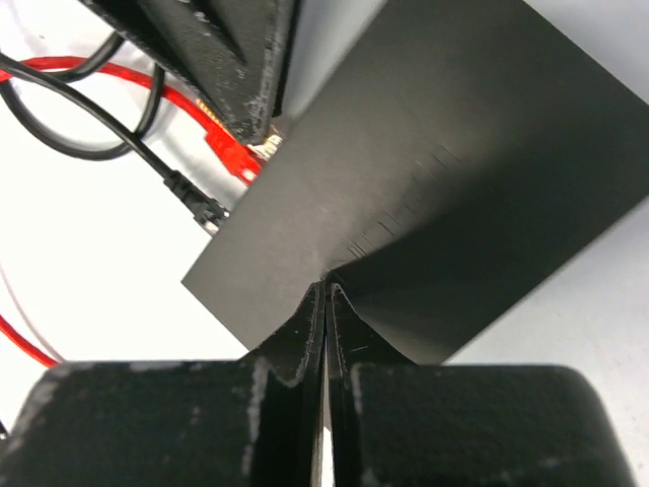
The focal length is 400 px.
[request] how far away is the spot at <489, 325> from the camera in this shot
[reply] That's 15.1 centimetres.
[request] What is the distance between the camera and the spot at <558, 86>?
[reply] Roughly 12.6 centimetres.
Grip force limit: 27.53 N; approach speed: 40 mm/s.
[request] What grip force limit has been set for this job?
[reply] The grip force limit is 27.53 N.
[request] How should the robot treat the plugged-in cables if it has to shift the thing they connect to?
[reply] Move it slowly and leave slack in the cables so the plugs aren't strained or pulled out.
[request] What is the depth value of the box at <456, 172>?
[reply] Roughly 14.0 centimetres.
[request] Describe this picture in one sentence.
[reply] Dark gripper fingers are close to a flat black box-like object on a white surface, with red and black cables running to one side of it.
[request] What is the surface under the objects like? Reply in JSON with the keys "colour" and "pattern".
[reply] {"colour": "white", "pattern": "plain"}
